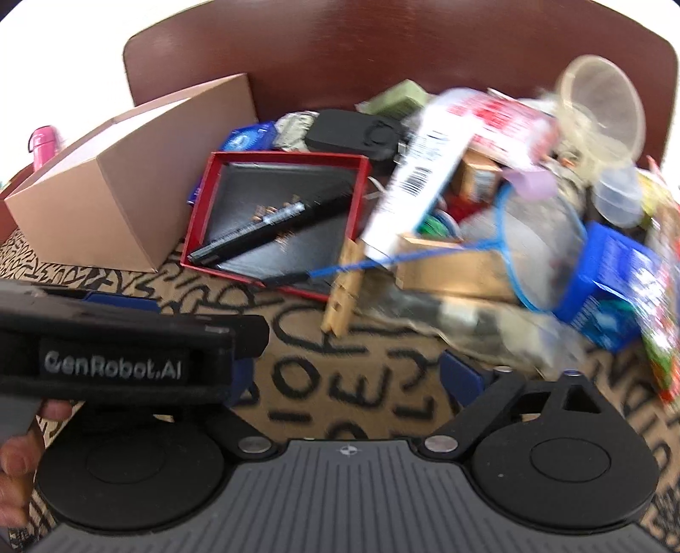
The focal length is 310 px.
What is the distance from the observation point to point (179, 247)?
0.901ft

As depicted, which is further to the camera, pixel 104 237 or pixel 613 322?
pixel 104 237

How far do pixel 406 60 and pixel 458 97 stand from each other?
135mm

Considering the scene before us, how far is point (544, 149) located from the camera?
20.6cm

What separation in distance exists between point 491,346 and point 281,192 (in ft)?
0.60

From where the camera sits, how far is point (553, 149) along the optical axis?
0.21 meters

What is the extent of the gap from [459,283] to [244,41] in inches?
15.61

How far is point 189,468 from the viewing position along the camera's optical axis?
0.04 metres

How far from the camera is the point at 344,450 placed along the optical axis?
5.5 centimetres

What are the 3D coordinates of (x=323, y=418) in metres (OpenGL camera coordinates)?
(-0.014, -0.075, -0.155)

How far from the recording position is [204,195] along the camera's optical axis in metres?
0.24

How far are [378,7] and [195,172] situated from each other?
28.2cm

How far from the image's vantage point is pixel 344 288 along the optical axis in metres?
0.19

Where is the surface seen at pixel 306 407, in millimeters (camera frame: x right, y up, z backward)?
(-23, -71, -160)

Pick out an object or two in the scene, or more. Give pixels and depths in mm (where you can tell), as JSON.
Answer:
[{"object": "white tube", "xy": [421, 170], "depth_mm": 209}, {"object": "clear cup", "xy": [604, 102]}, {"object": "blue net", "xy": [531, 247]}, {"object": "wooden clothespin", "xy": [344, 294], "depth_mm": 190}]

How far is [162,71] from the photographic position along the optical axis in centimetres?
35.0

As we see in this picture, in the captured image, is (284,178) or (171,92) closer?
(284,178)
